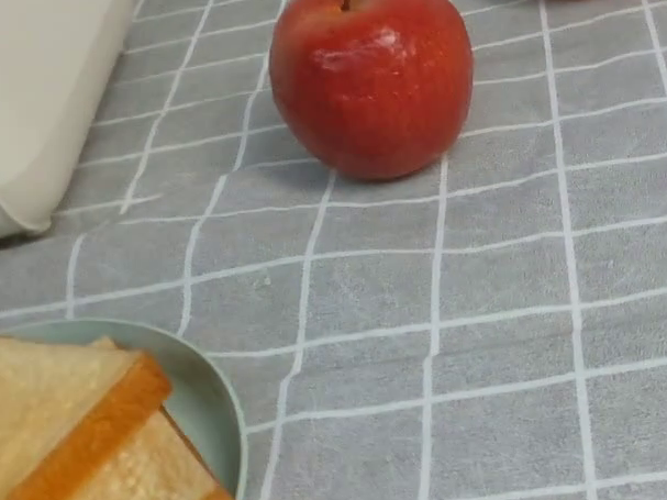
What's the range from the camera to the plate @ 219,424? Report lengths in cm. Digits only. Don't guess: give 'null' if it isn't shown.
31.7
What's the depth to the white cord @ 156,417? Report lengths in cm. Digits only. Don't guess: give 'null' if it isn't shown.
null
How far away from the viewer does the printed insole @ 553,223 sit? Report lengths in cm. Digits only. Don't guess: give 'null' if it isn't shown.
null
